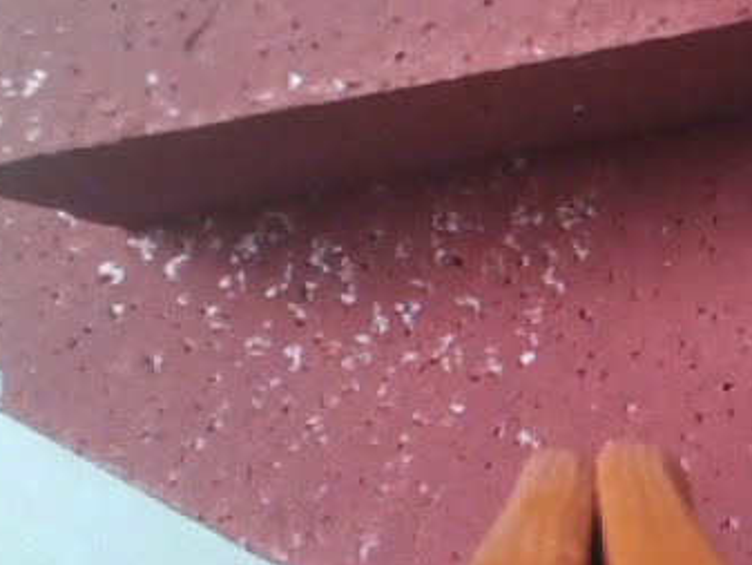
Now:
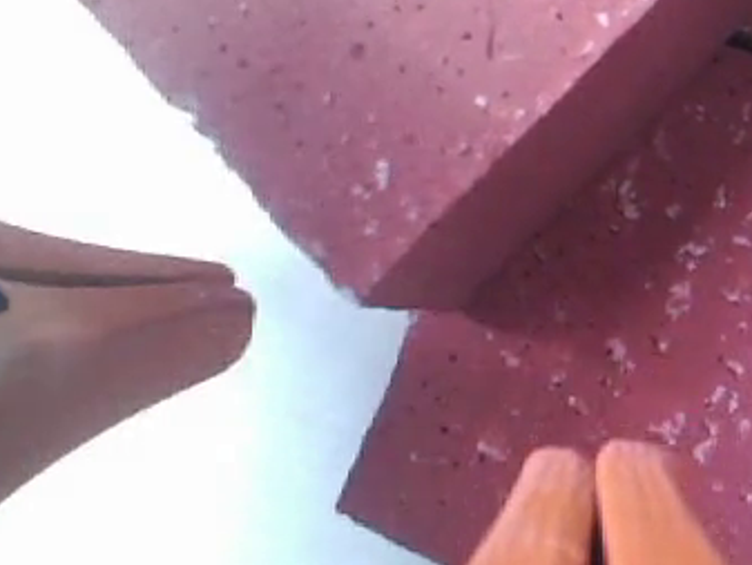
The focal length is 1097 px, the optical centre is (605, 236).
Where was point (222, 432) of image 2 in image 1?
hidden
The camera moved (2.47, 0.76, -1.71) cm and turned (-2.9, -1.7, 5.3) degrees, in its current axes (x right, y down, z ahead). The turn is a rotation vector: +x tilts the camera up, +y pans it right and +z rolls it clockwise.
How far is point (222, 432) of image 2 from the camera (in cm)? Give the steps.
Same point in image 1: hidden, so can't triangulate
Depth ~ 28.1 cm
